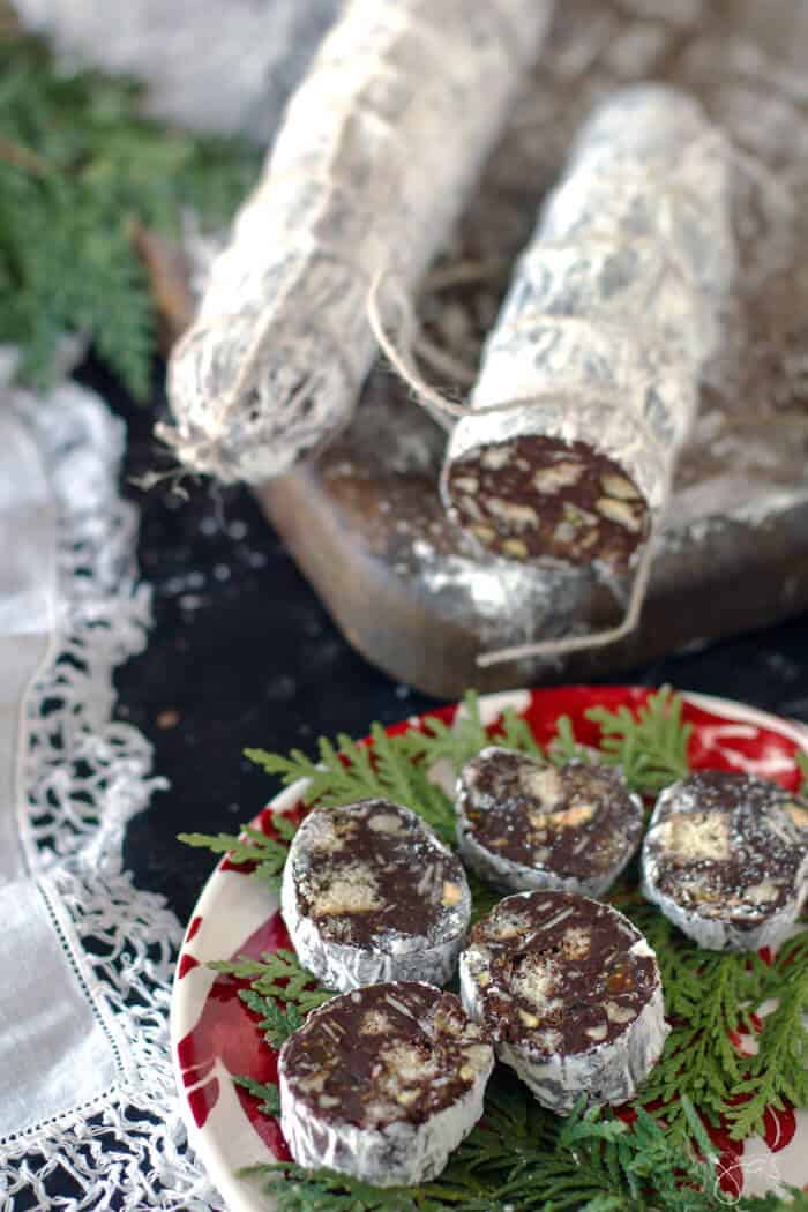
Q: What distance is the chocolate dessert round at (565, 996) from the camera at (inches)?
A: 17.8in
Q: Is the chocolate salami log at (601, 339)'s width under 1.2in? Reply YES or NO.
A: NO
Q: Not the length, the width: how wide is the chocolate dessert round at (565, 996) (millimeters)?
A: 50mm
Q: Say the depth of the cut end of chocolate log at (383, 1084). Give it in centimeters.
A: 43.3cm
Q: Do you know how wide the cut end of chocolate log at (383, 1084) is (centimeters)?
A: 4.6cm
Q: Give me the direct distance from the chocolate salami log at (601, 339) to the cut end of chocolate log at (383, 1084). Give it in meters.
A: 0.200m
